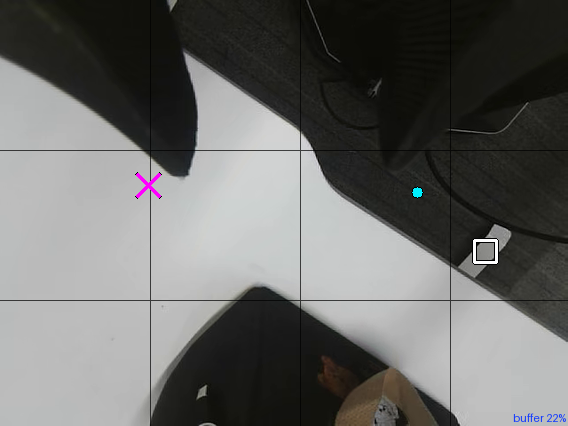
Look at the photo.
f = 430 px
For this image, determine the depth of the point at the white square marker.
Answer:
121.7 cm.
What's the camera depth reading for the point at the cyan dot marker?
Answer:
116.8 cm.
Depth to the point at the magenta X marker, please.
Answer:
32.9 cm.
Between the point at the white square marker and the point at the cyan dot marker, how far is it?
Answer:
26.4 cm.
